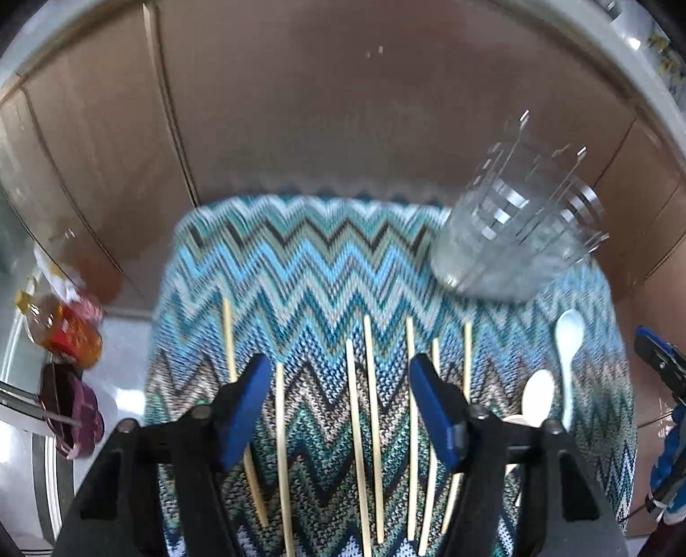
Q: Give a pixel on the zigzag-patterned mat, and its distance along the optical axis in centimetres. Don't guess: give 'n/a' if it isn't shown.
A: (299, 270), 25.7 cm
